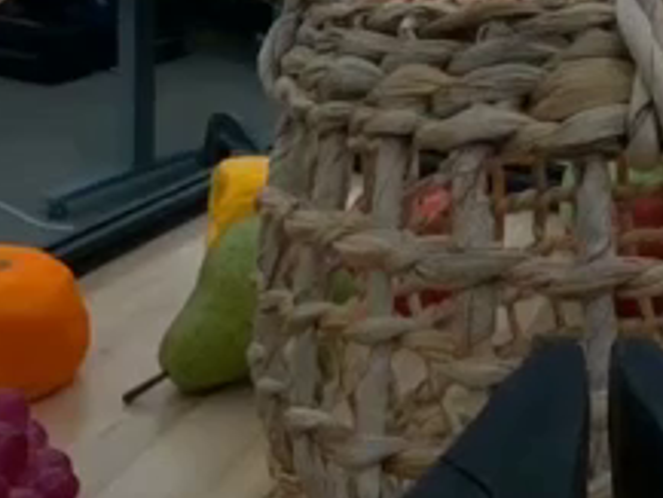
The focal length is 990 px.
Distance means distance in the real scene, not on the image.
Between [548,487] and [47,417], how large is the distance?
428 millimetres

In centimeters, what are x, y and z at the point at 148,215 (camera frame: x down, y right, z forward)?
(-2.3, -11.5, 68.1)

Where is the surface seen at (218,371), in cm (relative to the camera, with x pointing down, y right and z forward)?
(5.7, -5.0, 48.4)

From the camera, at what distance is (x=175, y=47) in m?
3.974

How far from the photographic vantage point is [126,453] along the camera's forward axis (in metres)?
0.443

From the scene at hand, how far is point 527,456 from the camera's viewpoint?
7.5 centimetres

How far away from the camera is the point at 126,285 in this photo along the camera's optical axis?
23.99 inches

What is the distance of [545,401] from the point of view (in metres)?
0.085

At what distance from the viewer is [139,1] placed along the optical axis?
2.888m

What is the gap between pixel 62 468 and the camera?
37.2 cm

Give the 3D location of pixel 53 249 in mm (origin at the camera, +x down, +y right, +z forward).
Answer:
(-1, -156, 613)

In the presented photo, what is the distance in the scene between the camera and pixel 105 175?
3.063 meters

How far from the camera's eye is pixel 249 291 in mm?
480
